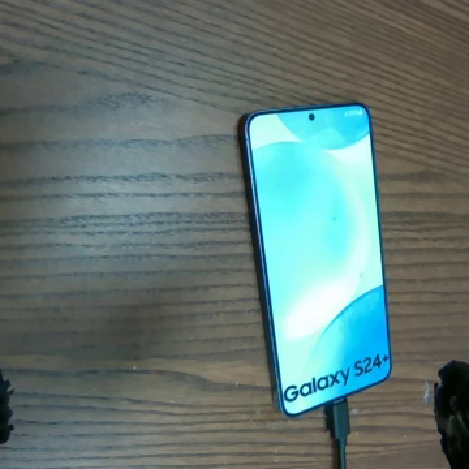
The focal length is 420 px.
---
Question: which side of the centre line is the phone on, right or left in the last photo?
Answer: right

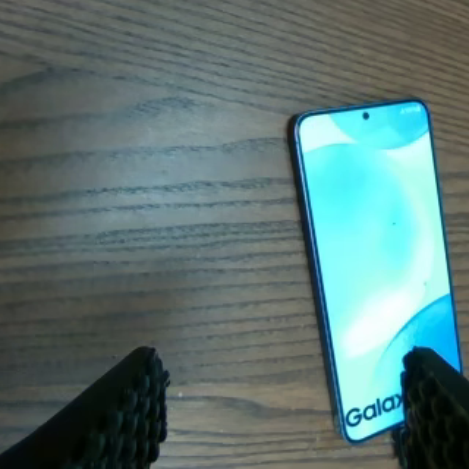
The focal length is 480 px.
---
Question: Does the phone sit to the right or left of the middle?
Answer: right

